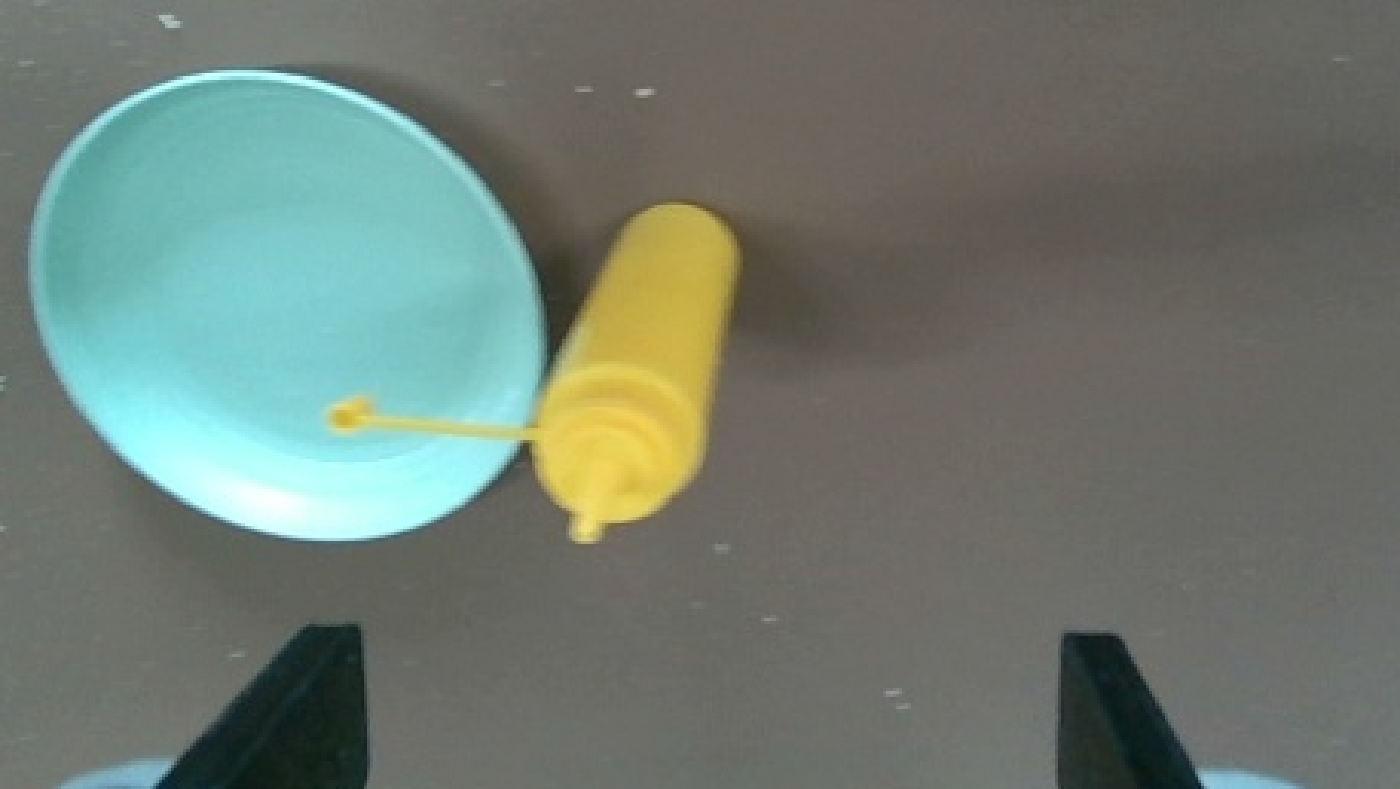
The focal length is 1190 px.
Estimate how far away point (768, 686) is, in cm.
53.9
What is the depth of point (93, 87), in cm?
45.0
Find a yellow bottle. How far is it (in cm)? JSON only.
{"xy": [628, 399], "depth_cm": 32.6}
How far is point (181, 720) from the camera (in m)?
0.563
